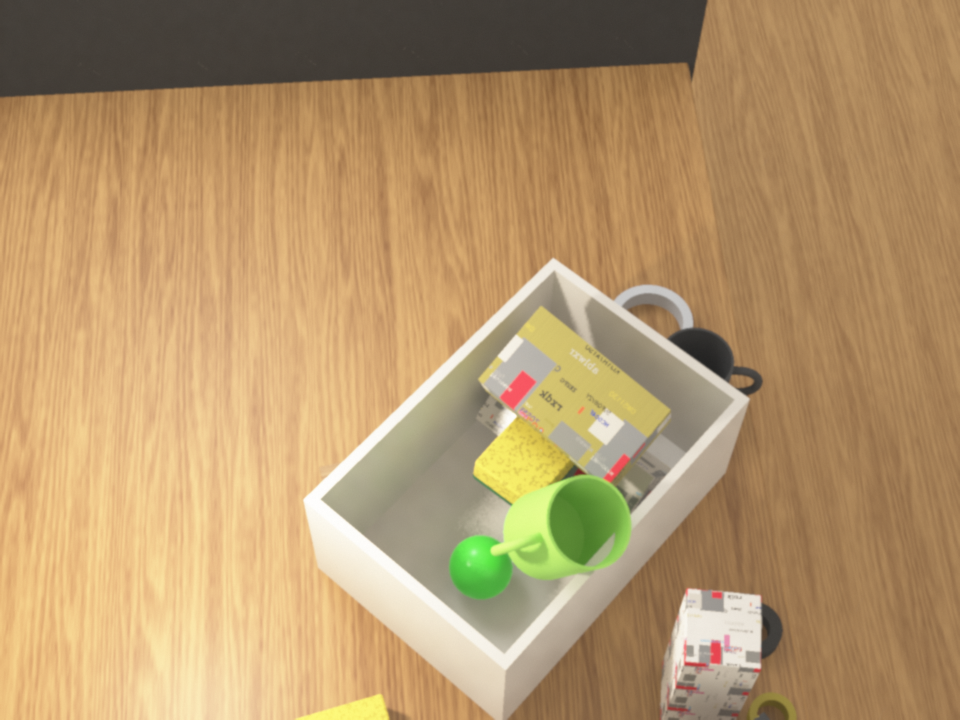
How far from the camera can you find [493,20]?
1.909 meters

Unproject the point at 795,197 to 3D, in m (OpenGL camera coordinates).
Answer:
(0.611, 0.315, -2.974)

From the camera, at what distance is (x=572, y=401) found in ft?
5.022

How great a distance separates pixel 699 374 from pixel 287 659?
1.699 ft

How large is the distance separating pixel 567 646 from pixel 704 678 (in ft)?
0.684

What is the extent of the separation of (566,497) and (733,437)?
204mm

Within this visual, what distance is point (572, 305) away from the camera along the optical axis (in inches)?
65.45

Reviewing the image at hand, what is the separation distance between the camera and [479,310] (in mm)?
1810

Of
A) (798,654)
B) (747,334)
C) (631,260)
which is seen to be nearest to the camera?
(631,260)

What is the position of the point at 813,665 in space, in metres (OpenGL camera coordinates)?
(0.543, -0.498, -2.500)

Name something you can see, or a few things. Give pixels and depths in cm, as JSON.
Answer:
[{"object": "box", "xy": [711, 656], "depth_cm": 138.1}]

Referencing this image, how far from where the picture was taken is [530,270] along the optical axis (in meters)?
1.839

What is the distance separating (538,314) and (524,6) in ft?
1.694

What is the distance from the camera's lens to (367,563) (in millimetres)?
1493

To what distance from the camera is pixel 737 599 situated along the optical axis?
1.409 m

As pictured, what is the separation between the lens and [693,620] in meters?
1.398

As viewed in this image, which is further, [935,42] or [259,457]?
[935,42]

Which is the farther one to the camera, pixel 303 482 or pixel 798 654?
pixel 798 654
